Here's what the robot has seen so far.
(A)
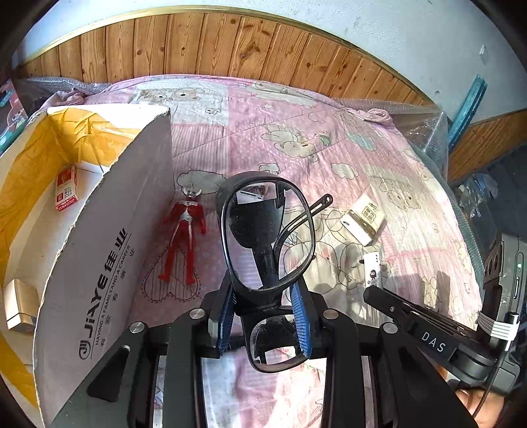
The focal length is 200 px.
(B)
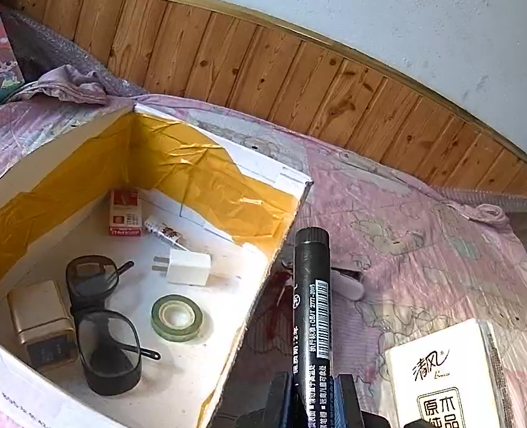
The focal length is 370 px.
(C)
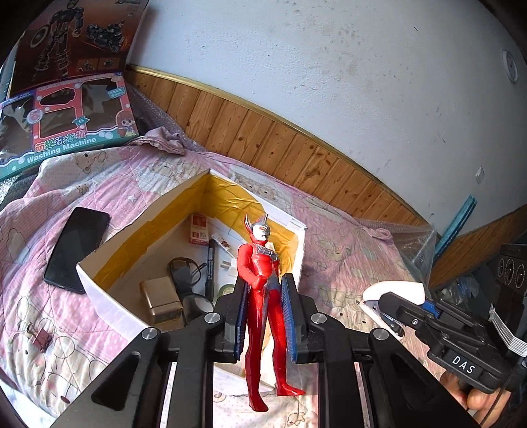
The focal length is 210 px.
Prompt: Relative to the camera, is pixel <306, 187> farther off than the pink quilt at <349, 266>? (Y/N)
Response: Y

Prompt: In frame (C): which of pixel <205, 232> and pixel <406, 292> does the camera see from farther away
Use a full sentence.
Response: As for pixel <205, 232> and pixel <406, 292>, the farther away is pixel <205, 232>.

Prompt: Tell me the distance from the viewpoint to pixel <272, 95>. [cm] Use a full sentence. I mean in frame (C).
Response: The range from the camera to pixel <272, 95> is 61.0 cm.

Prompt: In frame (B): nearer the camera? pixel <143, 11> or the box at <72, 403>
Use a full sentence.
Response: Out of pixel <143, 11> and the box at <72, 403>, closest to the camera is the box at <72, 403>.

